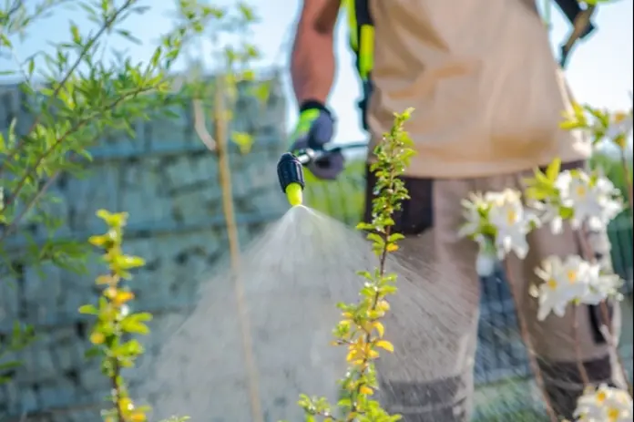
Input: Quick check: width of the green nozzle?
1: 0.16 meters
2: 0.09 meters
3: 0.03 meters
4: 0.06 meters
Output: 3
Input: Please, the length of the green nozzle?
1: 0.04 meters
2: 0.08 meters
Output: 2
